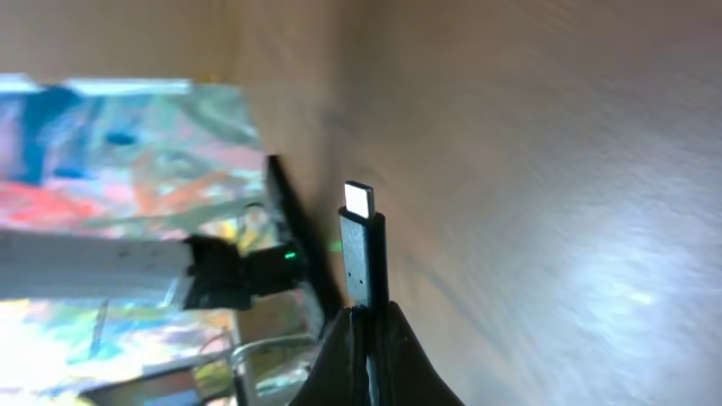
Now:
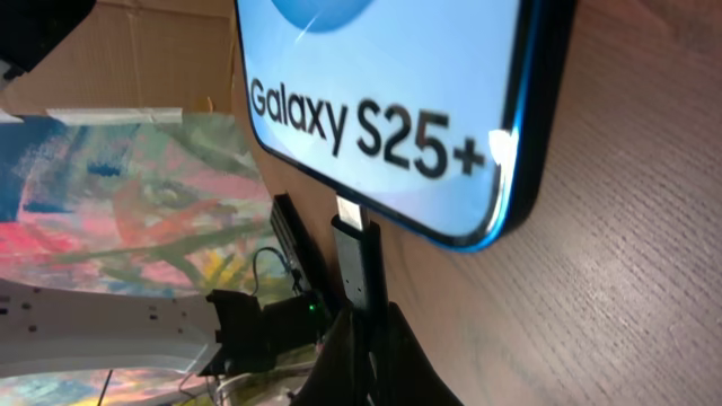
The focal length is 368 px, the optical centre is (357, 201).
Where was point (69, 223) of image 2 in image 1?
[90, 190]
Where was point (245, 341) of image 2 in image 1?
[224, 278]
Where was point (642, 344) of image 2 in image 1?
[531, 242]
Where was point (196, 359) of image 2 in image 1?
[171, 291]
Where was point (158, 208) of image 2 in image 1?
[172, 177]
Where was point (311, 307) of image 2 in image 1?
[291, 254]
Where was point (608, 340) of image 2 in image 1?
[508, 243]
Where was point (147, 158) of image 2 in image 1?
[159, 128]
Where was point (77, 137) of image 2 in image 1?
[95, 106]
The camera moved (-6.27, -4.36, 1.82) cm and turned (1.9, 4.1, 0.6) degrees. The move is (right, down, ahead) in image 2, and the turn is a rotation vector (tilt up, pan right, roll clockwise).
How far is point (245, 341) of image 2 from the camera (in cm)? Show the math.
Same point in image 1: (224, 278)
Lens distortion: small
Corrected for the turn = (224, 278) rotated by (-1.9, -4.1, -0.6) degrees = (193, 295)
Shift in x = 193 − 245 = -52 px
Pixels from centre = 193 − 357 = -164 px
Depth = (focal length × move right − pixels from centre × move ahead) / shift = (368 × (-6.27) − (-164) × 1.82) / (-52) = (-2307.36 − (-298.48)) / (-52) = -2008.88 / (-52) = 38.6 cm
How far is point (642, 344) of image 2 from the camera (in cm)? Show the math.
Same point in image 1: (531, 242)
Lens distortion: small
Corrected for the turn = (531, 242) rotated by (-1.9, -4.1, -0.6) degrees = (501, 251)
Shift in x = 501 − 642 = -141 px
Pixels from centre = 501 − 357 = 144 px
Depth = (focal length × move right − pixels from centre × move ahead) / shift = (368 × (-6.27) − 144 × 1.82) / (-141) = (-2307.36 − 262.08) / (-141) = -2569.44 / (-141) = 18.2 cm
